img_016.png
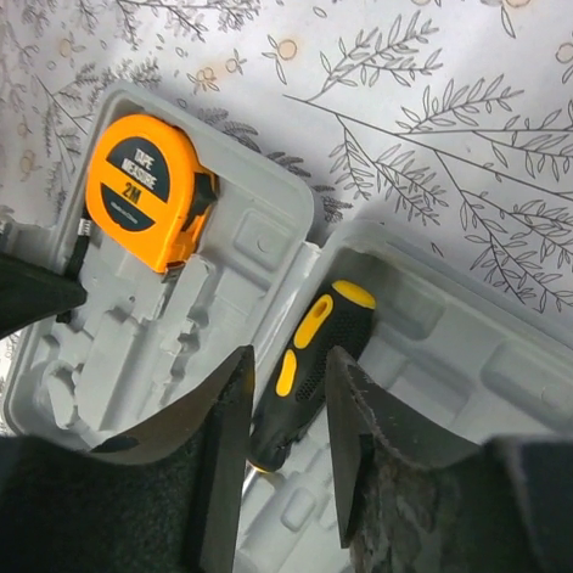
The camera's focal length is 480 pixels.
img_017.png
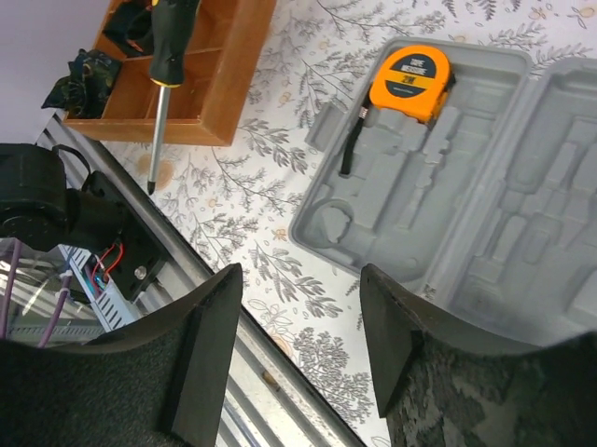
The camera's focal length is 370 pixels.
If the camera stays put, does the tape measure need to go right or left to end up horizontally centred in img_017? Left.
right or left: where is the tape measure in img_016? Left.
